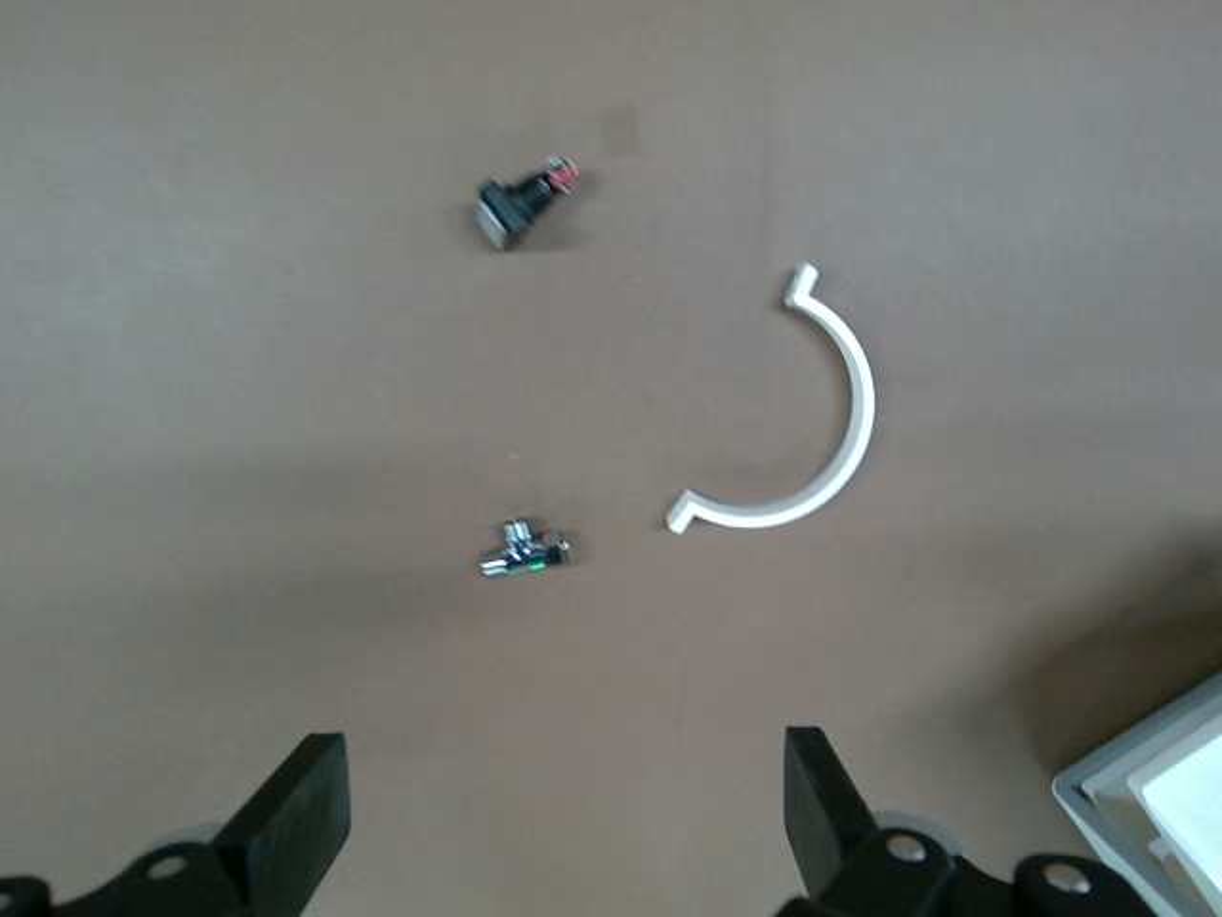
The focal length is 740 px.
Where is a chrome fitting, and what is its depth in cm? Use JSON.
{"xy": [526, 554], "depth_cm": 50.4}
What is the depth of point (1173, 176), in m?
0.48
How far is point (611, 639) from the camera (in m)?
0.53
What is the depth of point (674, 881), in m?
0.57
